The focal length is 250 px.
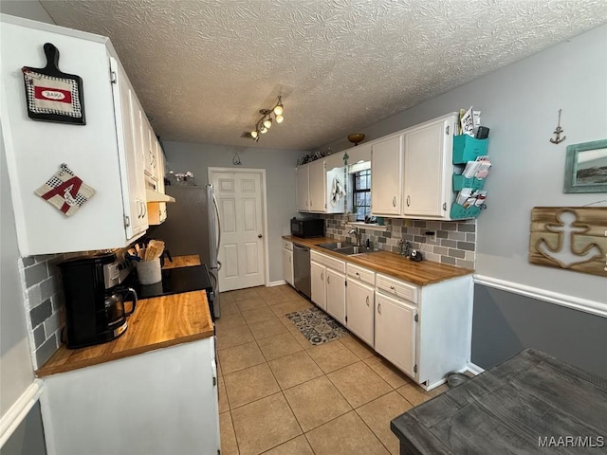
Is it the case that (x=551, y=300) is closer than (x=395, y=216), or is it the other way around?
(x=551, y=300)

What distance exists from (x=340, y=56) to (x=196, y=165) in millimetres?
2857

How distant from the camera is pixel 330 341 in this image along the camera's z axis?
2.66m

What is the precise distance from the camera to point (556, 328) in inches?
63.9

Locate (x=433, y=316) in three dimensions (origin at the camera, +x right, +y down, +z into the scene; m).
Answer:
(1.02, 0.69, 1.93)

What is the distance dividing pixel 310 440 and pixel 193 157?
144 inches

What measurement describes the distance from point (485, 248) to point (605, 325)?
2.45 feet

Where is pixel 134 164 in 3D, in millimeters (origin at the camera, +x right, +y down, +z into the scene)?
(-823, -307, 1198)

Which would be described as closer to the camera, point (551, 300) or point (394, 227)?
point (551, 300)

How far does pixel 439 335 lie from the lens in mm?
1978

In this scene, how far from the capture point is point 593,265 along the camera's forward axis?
4.75 ft

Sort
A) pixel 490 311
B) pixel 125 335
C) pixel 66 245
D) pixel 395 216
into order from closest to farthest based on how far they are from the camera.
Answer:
pixel 66 245, pixel 125 335, pixel 490 311, pixel 395 216

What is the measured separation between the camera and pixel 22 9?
0.99 m

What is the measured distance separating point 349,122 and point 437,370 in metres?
2.68

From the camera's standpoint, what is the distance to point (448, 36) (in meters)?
1.43

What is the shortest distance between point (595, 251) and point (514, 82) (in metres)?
1.24

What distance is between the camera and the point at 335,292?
9.57ft

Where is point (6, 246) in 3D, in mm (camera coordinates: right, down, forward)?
(-985, 64, 816)

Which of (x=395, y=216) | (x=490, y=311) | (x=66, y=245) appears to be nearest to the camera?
(x=66, y=245)

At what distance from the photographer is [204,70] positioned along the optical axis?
1724 millimetres

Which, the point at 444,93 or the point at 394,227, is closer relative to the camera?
the point at 444,93

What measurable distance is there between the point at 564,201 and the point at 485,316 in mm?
1023

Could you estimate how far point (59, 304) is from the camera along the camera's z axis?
1111 mm
